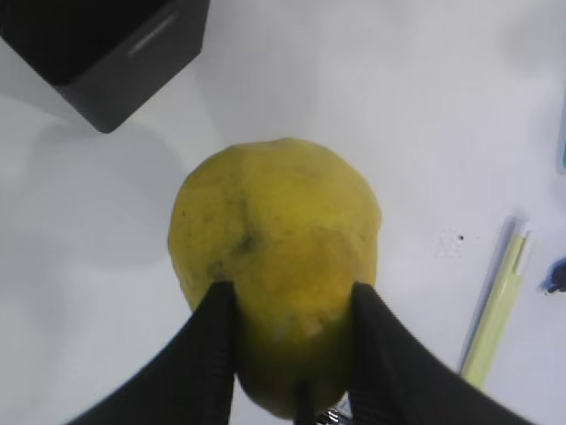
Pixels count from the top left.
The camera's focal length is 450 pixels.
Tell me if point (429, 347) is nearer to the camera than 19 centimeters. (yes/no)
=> no
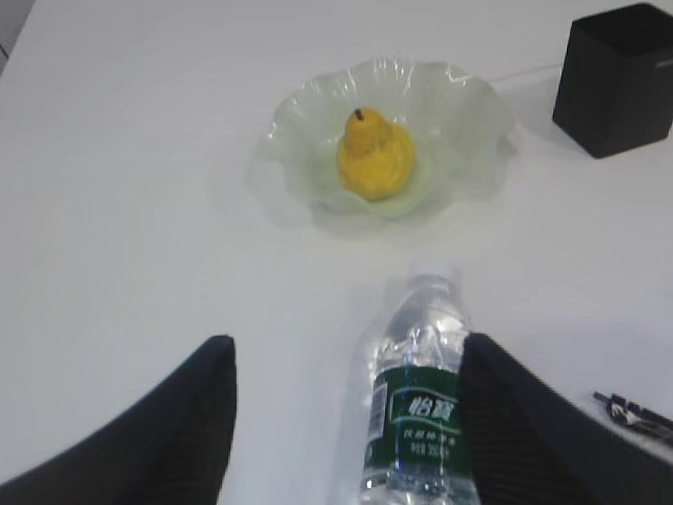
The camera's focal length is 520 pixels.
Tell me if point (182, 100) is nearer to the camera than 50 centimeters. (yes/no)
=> no
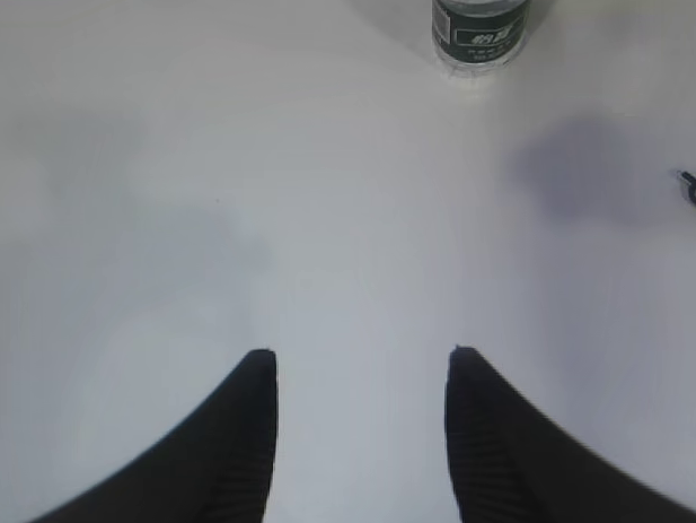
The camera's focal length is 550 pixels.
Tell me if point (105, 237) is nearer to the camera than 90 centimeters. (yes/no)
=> yes
